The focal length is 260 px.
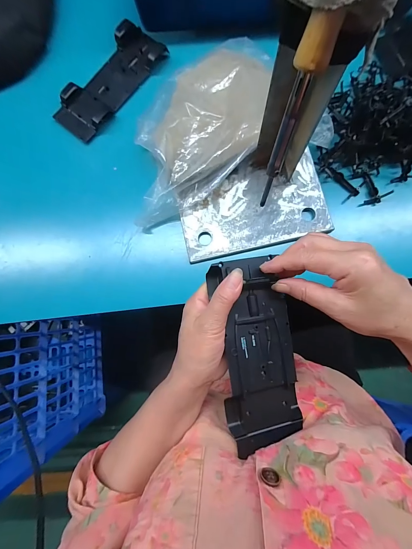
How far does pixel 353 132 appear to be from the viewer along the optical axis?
1.116ft

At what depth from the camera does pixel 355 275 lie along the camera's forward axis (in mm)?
196

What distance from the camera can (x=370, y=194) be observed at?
0.349 m

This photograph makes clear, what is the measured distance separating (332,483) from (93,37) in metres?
0.662

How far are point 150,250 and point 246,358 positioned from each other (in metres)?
0.198

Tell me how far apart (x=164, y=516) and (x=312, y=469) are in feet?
0.388

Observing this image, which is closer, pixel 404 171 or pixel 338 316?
pixel 338 316

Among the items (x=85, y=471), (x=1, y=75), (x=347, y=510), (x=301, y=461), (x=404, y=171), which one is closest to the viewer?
(x=347, y=510)

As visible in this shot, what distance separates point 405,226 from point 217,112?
11.43 inches

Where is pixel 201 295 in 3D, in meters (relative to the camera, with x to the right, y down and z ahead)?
(-0.005, 0.022, 0.262)

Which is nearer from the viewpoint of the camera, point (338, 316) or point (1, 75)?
point (338, 316)

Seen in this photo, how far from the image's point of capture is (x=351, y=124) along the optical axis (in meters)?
0.338

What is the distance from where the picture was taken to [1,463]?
409 mm

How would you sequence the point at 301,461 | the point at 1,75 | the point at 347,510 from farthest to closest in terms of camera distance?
1. the point at 1,75
2. the point at 301,461
3. the point at 347,510

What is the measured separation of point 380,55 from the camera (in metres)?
0.377

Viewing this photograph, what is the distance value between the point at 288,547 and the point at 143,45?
0.593 meters

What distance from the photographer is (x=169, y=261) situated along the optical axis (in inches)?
13.96

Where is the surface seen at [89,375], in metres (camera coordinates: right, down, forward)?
(-0.343, 0.296, 0.754)

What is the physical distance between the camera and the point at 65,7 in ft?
1.351

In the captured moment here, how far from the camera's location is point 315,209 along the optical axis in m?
0.344

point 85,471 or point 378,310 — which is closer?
point 378,310

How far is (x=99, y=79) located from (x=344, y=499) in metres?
0.570

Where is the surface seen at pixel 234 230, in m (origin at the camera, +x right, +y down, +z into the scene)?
(0.039, -0.060, 0.348)
